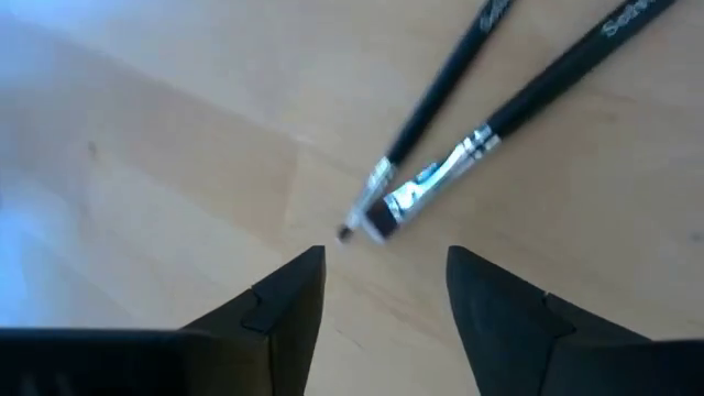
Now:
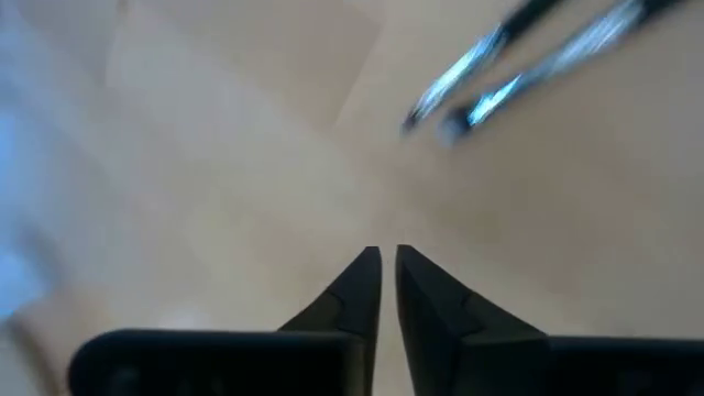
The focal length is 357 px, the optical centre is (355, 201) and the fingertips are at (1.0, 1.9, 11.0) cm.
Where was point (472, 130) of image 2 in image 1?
[396, 233]
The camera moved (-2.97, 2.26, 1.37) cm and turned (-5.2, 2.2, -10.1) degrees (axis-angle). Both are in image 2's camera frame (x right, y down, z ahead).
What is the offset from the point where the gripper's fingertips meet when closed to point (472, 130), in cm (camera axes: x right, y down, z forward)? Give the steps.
Match in image 1: (396, 233)
Lens distortion: small
Corrected for the turn = (396, 233) rotated by (5.2, -2.2, 10.1) degrees = (379, 206)
Parallax in x = 379 - 472 = -93 px
Pixels from centre = 379 - 355 = 24 px
Depth = (focal length * move right - pixels from centre * move ahead) / parallax = (357 * (-2.97) - 24 * 1.37) / (-93) = (-1060.29 - 32.88) / (-93) = -1093.17 / (-93) = 11.8 cm
Right of the camera = (x - centre x) * depth / focal length = (472 - 355) * 11.8 / 357 = 3.9 cm
Down from the camera = (y - centre y) * depth / focal length = (130 - 201) * 11.8 / 357 = -2.3 cm
Offset = (right, down, depth) - fingertips = (3.9, -2.3, 11.8) - (1.0, 1.9, 11.0) = (2.9, -4.2, 0.8) cm
Is that point where the fingertips would close? no
